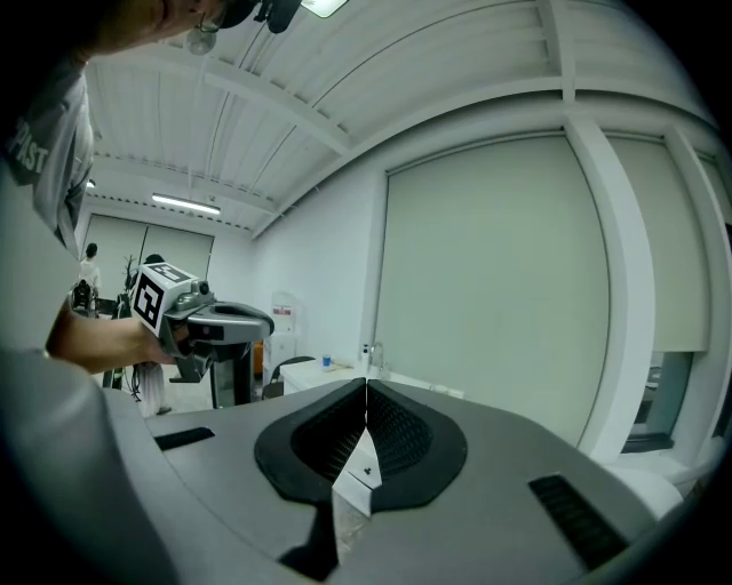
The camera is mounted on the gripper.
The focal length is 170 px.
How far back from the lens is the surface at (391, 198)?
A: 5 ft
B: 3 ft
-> A
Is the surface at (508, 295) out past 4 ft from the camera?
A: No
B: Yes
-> A
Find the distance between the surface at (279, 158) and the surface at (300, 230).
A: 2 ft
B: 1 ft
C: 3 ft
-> C
